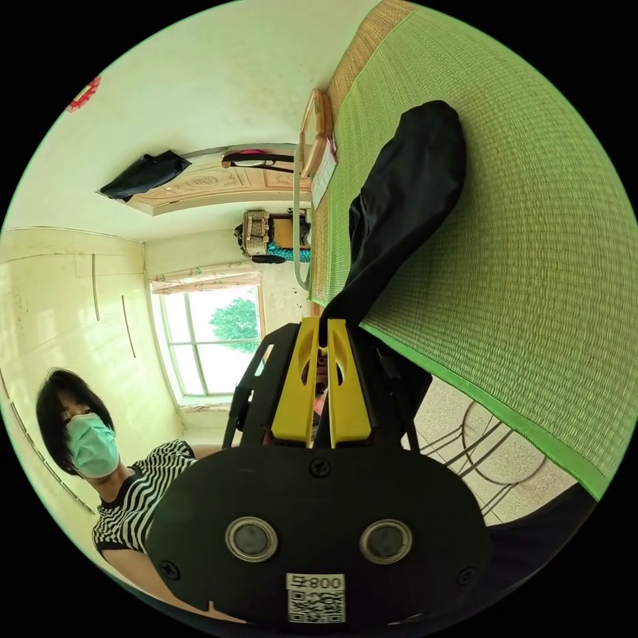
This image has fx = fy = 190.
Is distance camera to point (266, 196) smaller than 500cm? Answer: Yes.
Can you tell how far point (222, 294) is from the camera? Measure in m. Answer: Roughly 3.584m.
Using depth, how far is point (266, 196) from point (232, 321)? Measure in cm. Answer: Roughly 269.7cm.
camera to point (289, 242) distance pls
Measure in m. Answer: Roughly 2.708m.
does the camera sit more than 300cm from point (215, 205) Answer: No.
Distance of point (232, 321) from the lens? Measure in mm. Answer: Roughly 3837mm.
